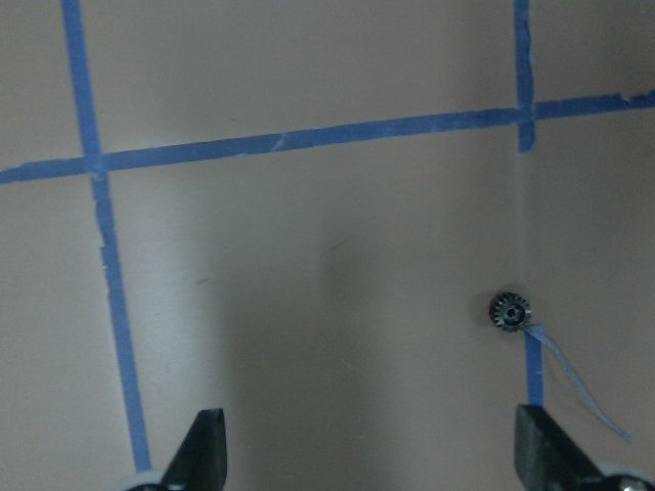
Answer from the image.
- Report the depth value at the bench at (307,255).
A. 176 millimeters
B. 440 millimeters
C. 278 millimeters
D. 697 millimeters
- C
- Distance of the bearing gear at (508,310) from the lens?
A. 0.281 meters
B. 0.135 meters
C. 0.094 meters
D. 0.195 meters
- A
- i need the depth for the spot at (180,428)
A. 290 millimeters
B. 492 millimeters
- A
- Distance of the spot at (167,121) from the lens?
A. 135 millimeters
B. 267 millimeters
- B
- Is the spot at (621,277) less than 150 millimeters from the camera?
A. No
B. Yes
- A
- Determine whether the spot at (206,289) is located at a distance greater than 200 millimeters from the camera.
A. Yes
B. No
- A
